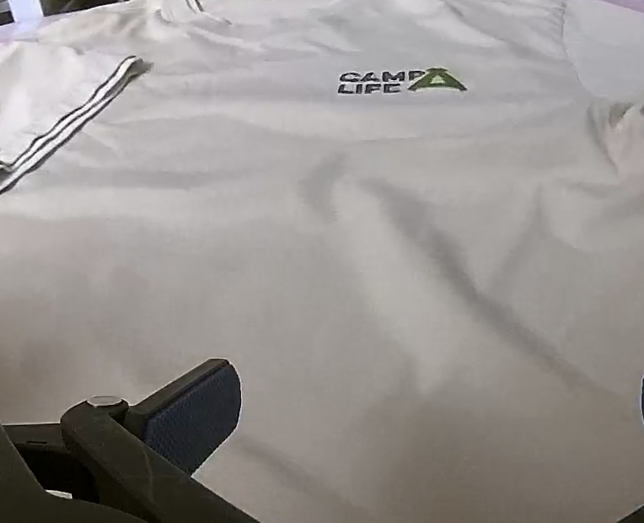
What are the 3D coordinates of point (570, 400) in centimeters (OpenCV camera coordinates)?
(8.4, 4.9, 20.1)

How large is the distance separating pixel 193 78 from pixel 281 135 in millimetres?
102

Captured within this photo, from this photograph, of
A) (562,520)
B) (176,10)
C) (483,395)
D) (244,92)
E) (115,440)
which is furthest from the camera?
(176,10)

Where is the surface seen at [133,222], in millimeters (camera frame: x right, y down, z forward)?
(-93, -18, 298)

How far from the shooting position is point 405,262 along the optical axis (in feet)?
0.828

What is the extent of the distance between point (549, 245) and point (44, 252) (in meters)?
0.237

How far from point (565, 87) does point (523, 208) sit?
0.397ft

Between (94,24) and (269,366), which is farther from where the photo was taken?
(94,24)

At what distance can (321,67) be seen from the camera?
0.387m

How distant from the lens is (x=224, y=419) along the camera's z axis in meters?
0.122

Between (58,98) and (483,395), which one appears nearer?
(483,395)

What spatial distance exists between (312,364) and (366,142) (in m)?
0.134

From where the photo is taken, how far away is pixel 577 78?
34.8cm

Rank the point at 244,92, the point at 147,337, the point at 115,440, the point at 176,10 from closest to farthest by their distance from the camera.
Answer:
the point at 115,440 < the point at 147,337 < the point at 244,92 < the point at 176,10

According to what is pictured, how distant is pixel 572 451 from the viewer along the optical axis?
0.617 ft

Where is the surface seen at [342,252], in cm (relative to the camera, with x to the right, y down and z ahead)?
(0.9, -0.4, 26.5)

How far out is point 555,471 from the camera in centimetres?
18.4

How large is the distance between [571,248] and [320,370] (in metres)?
0.116

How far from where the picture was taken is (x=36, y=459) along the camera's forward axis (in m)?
0.084

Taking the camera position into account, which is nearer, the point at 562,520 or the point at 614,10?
the point at 562,520

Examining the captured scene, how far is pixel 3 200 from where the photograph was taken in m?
0.328

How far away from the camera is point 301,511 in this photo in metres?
0.188

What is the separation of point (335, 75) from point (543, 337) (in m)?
0.226
